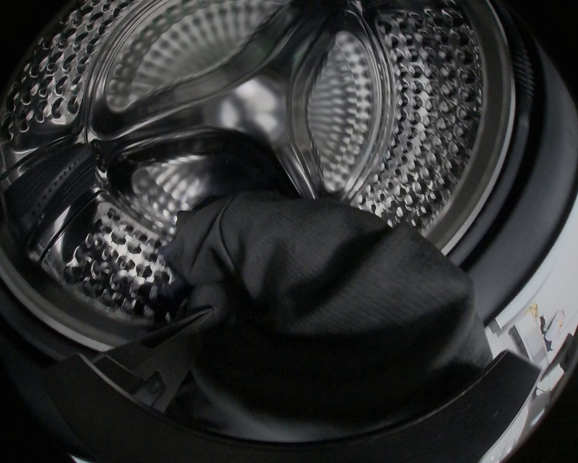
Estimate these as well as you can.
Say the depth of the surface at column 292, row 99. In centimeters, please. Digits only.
16.0
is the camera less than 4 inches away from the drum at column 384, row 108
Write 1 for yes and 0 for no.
0
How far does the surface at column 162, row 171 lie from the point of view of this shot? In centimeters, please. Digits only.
18.1
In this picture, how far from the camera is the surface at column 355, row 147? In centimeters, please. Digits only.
29.5
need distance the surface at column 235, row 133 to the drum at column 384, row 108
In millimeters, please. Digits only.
257
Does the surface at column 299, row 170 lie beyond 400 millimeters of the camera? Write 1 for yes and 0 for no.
0
